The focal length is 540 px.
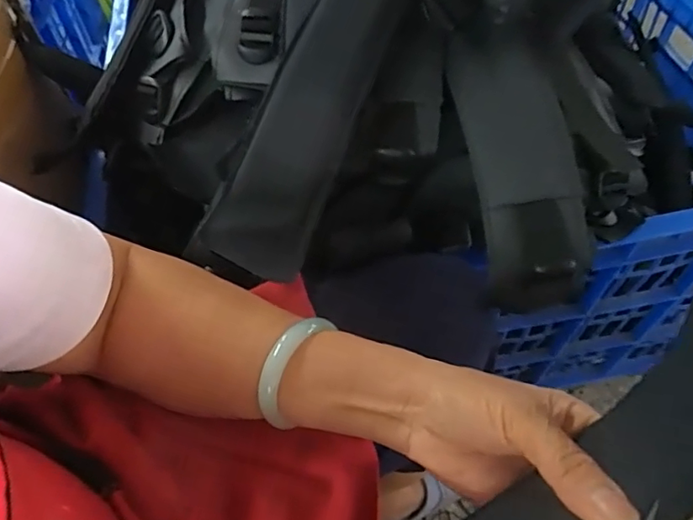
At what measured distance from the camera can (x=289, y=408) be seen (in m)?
0.314

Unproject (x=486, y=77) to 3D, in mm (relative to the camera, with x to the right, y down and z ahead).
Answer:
(102, -133, 398)

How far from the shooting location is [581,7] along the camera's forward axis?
43.2cm

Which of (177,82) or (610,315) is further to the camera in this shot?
(610,315)

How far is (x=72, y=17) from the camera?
34.45 inches

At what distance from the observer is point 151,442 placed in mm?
335

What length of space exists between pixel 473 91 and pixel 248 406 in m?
0.271

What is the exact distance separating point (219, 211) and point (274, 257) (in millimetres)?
49

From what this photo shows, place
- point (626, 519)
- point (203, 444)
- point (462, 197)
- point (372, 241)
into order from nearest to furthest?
point (626, 519) < point (203, 444) < point (372, 241) < point (462, 197)

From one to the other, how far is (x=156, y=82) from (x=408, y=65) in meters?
0.217

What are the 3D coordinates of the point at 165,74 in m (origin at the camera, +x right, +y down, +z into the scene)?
(-0.156, -0.159, 0.461)

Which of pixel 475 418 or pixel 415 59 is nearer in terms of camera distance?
pixel 475 418

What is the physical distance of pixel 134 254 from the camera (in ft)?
1.142

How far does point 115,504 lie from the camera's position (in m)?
0.308

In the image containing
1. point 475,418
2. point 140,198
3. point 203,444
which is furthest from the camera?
point 140,198

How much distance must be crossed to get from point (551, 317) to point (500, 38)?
0.371m

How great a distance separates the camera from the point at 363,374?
0.306 metres

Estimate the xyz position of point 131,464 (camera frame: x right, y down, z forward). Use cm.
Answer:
(-13.2, 12.5, 32.6)

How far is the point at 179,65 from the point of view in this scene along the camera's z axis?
461 mm

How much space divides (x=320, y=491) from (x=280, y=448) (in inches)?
1.71

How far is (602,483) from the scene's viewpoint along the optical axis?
229 millimetres

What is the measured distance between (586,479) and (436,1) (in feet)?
1.072

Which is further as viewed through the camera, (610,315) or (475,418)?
(610,315)
